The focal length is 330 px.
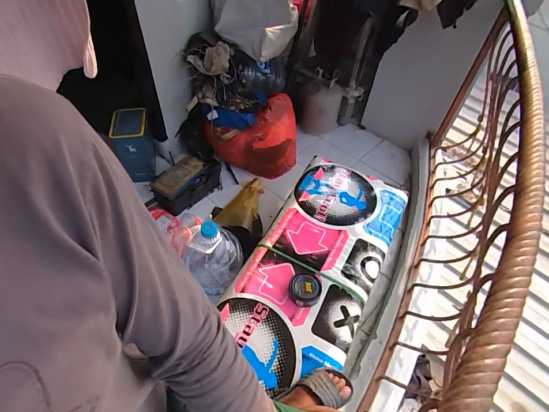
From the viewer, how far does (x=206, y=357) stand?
1.127 ft

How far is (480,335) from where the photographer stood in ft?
1.605

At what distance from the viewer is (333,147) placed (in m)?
2.276

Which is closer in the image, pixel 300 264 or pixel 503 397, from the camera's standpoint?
pixel 300 264

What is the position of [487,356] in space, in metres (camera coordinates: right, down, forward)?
(0.282, 0.202, 0.466)

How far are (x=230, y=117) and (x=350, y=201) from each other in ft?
2.625

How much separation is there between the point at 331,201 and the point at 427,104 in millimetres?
990

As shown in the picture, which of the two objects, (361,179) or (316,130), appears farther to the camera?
(316,130)

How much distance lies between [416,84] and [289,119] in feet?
2.390

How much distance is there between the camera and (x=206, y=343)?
0.348 metres

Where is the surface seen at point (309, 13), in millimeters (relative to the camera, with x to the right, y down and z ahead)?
(204, -1168, 2009)

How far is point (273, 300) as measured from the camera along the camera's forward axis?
3.685 ft

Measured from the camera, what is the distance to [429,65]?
1748 mm

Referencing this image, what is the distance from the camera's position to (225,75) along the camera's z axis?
1680 millimetres

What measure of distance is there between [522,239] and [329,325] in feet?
2.098

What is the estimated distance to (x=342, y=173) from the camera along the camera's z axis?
153.1 centimetres

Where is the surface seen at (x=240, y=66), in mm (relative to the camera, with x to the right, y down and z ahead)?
(-188, -742, 1726)

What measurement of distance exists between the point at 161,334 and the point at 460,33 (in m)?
1.752

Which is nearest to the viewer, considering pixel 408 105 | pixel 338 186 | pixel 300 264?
pixel 300 264

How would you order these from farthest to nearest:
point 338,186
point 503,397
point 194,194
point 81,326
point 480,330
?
point 503,397, point 194,194, point 338,186, point 480,330, point 81,326

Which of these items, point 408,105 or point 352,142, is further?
point 352,142

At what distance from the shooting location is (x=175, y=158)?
75.50 inches

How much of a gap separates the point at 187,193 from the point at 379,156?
1.292m
